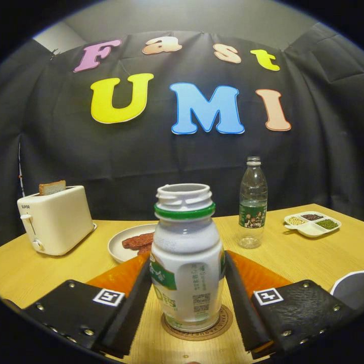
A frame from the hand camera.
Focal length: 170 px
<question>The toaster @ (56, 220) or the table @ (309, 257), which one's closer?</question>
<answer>table</answer>
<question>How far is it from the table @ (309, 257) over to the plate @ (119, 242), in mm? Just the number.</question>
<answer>394</answer>
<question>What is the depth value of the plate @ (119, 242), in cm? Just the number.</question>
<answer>31.2</answer>
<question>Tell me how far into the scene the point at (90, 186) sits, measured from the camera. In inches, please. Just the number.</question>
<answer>23.6</answer>
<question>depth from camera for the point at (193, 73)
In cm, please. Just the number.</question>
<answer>63.4</answer>
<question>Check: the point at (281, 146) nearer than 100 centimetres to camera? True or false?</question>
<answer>True</answer>
